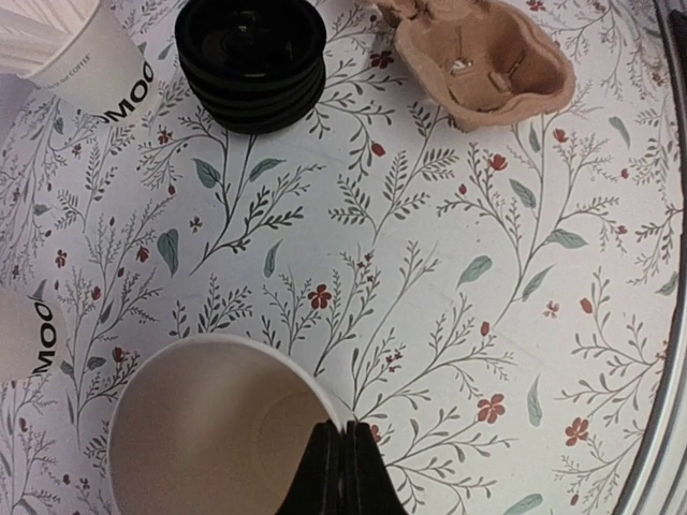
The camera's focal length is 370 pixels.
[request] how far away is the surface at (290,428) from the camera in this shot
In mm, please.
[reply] 159 mm
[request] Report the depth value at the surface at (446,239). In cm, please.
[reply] 21.4 cm
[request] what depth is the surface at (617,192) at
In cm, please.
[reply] 20.2 cm
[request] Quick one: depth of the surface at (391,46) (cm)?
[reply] 25.0 cm
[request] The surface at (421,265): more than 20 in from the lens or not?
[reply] no
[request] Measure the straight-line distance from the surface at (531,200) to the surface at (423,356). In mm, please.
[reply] 120 mm
